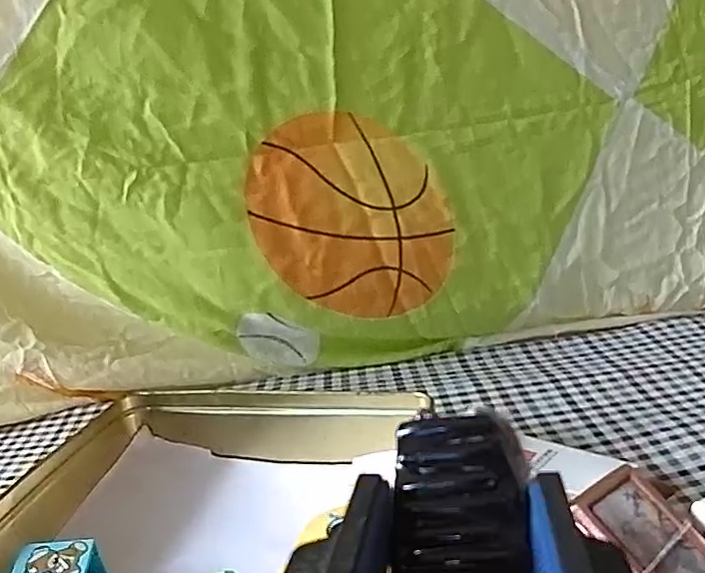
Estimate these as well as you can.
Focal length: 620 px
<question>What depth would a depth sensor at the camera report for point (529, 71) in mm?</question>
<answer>444</answer>
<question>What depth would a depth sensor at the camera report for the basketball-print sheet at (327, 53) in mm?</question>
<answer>418</answer>
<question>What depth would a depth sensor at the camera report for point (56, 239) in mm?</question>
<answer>425</answer>
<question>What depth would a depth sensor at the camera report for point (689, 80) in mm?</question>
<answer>465</answer>
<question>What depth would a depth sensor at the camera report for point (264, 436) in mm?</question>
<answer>352</answer>
